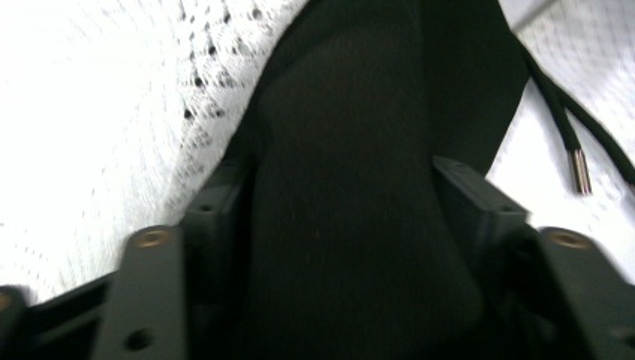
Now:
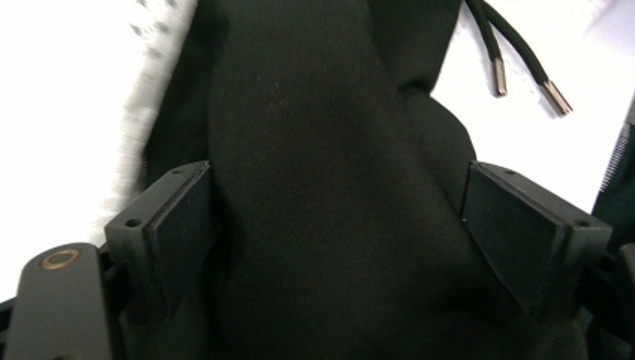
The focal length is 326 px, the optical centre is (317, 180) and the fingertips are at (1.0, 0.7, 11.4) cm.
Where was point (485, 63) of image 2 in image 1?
[559, 154]
